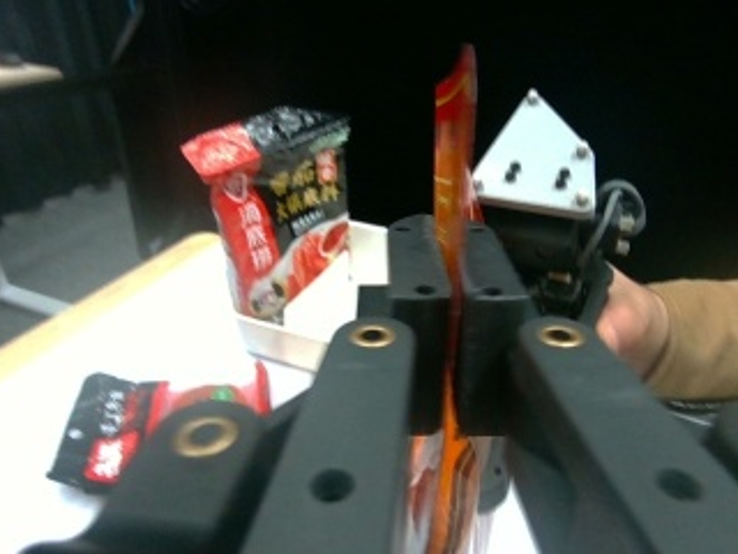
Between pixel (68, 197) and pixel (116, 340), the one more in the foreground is pixel (116, 340).
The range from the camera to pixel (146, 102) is 1.390 m.
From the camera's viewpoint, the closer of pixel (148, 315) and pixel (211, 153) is pixel (211, 153).
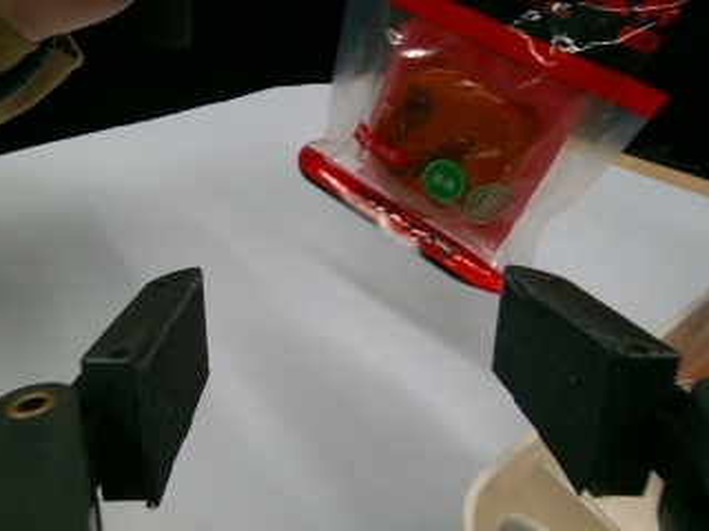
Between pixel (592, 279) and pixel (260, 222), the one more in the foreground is pixel (592, 279).
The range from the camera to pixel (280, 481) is 0.206 m.
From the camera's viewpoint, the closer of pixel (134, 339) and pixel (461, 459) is pixel (134, 339).
